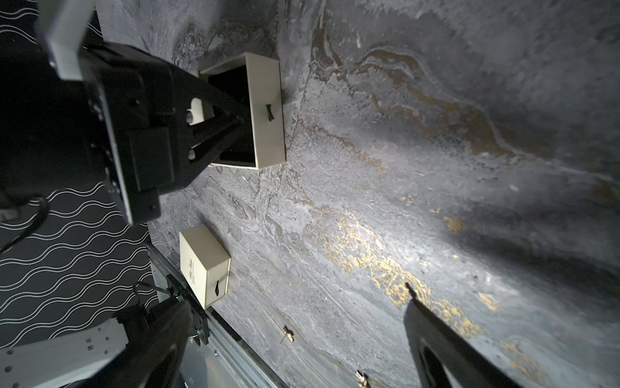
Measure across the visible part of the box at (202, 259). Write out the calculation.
Physical span ≈ 10.6 cm
Edge pixels: (185, 230), (224, 295)
Span in pixels = √((224 − 185)² + (295 − 230)²) = 76 px
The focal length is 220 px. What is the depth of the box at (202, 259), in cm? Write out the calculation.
Depth = focal length × physical span / span in pixels = 220 × 10.6 / 76 = 30.7 cm
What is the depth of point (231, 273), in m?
0.309
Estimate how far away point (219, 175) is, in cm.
26.9
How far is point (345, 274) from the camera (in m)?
0.169
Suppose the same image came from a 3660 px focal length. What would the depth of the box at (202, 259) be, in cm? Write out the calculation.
Depth = focal length × physical span / span in pixels = 3660 × 10.6 / 76 = 510.5 cm
